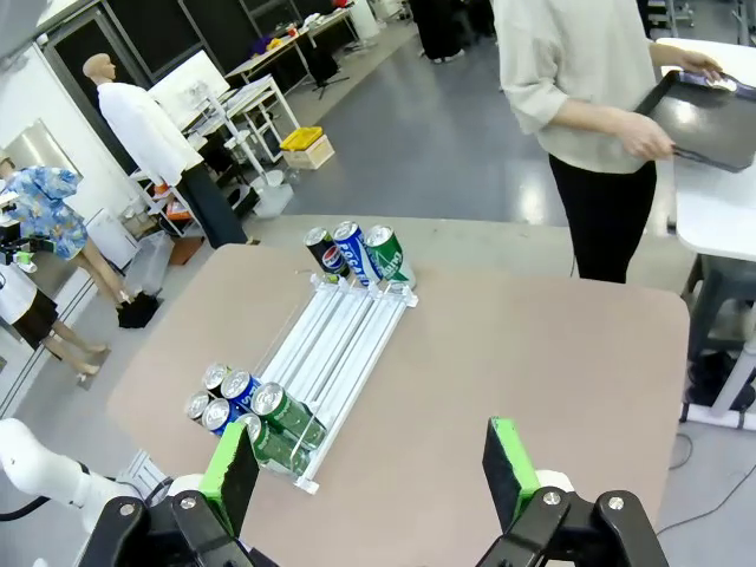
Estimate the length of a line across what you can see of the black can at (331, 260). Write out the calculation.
Actual size ≈ 11.2 cm
Edge pixels: (311, 231), (343, 276)
Apparent size = √((343 − 311)² + (276 − 231)²) = 55 px
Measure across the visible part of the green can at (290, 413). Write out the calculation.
Actual size ≈ 4.6 cm
Edge pixels: (281, 428), (299, 401)
Apparent size = √((299 − 281)² + (428 − 401)²) = 32 px
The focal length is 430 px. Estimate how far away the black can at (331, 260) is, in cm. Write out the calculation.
Depth = focal length × actual size / apparent size = 430 × 11.2 / 55 = 87.6 cm
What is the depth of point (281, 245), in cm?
277.7
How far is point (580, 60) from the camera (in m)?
0.657
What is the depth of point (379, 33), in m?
5.626
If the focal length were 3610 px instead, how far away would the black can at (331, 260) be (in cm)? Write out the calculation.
Depth = focal length × actual size / apparent size = 3610 × 11.2 / 55 = 735.1 cm
